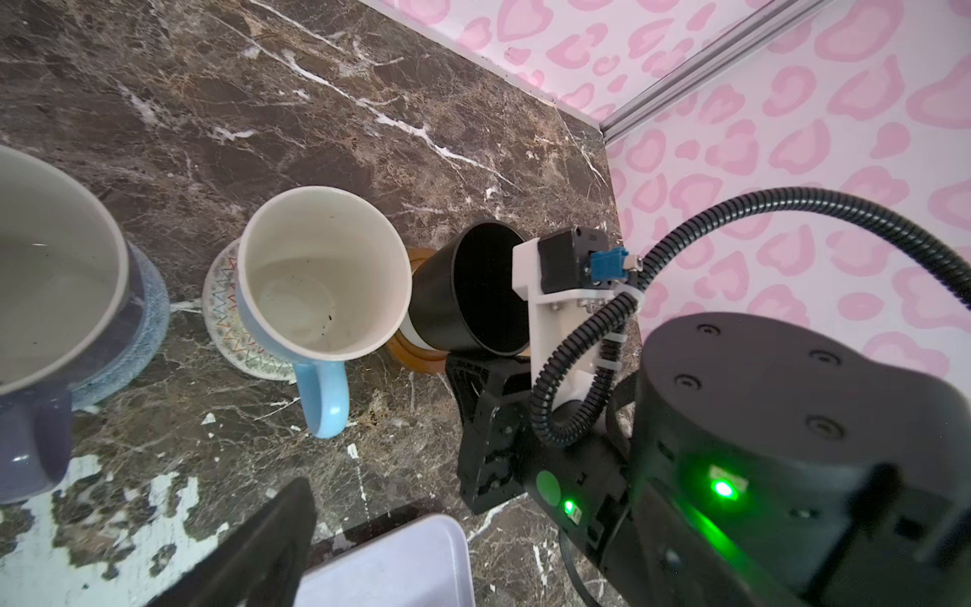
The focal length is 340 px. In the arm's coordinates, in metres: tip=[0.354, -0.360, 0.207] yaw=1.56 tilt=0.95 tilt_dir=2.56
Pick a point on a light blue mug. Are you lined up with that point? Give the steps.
Light blue mug: at (305, 321)
Going straight down, the gripper lands at: (301, 447)
Offset right in the picture: about -0.011 m
Offset up in the picture: about 0.083 m
Picture right, in the arm's axes = (cos(yaw), sin(yaw)) = (cos(1.56), sin(1.56)) = (0.011, 1.000)
Picture up, in the arm's axes = (-sin(yaw), cos(yaw)) = (-1.000, 0.011)
Move = offset right * picture right + offset up * picture up = -0.011 * (0.011, 1.000) + 0.083 * (-1.000, 0.011) = (-0.083, -0.010) m
Target = tip + move = (0.354, -0.360) + (-0.083, -0.010) = (0.271, -0.370) m
Distance to move = sqrt((-0.083)^2 + (-0.010)^2) = 0.084 m
Lined up (within 0.02 m)? 0.084 >= 0.02, so no
